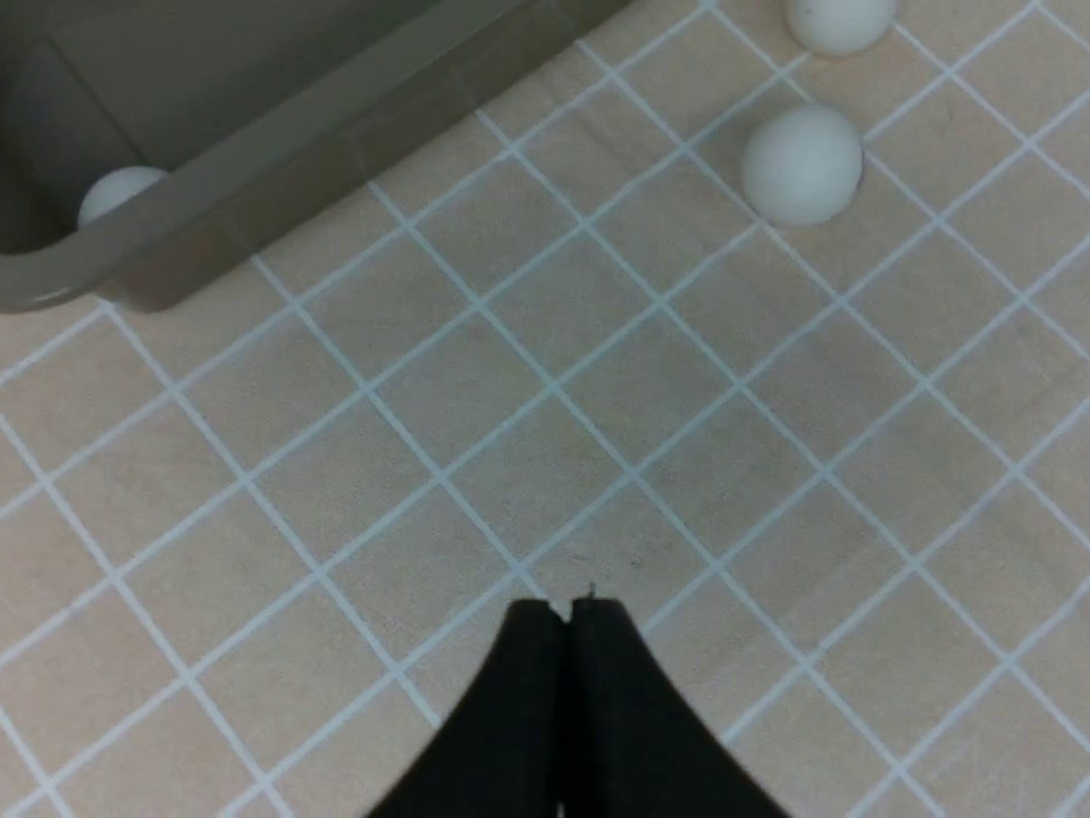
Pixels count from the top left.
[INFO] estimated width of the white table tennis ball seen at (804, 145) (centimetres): 4
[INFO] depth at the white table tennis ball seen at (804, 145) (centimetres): 33
